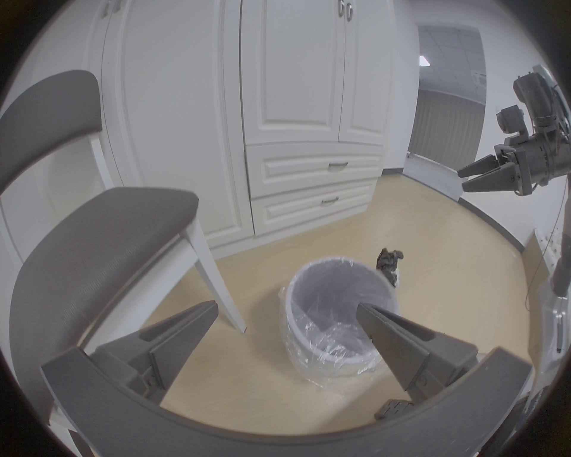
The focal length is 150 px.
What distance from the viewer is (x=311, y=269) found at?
340 mm

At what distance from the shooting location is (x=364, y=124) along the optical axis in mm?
588

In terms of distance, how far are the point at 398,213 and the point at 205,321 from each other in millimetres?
1303

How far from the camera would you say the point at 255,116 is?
1.318 feet

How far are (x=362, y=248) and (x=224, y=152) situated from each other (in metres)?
0.723

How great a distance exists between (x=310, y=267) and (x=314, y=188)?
0.426 meters

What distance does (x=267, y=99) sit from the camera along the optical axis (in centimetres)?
38.5

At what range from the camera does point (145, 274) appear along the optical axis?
0.416ft

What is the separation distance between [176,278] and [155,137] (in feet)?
1.323

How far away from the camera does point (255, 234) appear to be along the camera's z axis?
0.659 meters

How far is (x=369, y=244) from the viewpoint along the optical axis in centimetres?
74.0

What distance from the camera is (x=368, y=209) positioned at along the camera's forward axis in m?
1.041

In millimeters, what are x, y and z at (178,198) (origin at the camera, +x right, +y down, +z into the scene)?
(-132, -38, 166)

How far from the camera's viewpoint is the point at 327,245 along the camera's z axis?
0.738m

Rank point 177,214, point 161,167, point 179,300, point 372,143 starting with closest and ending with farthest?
point 177,214 → point 161,167 → point 179,300 → point 372,143

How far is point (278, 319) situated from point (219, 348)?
0.207 meters

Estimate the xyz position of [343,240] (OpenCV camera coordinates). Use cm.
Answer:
(30.3, 5.8, 76.9)

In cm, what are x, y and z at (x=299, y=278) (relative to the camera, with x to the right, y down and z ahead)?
(3.1, 10.3, 31.6)

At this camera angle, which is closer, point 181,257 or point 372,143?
point 181,257

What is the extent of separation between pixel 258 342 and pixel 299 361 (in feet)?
0.774

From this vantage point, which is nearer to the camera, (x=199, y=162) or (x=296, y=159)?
(x=199, y=162)

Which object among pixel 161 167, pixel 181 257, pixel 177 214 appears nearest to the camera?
pixel 177 214

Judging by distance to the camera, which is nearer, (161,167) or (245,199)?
(161,167)
